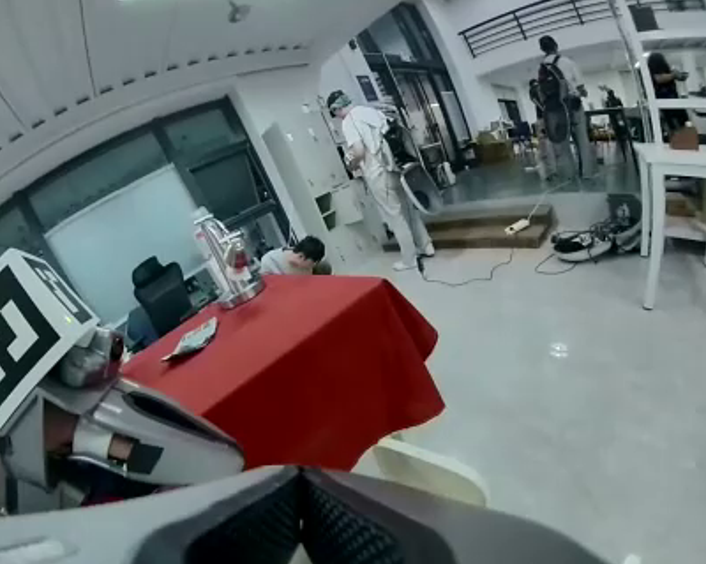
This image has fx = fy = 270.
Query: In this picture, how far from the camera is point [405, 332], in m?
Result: 0.458m.
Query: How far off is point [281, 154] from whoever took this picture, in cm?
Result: 284.1cm.
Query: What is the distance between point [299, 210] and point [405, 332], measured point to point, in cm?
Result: 298.5cm.
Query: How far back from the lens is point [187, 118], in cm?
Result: 268.7cm.
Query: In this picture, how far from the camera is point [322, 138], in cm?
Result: 294.4cm.
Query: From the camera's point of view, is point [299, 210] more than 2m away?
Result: Yes.
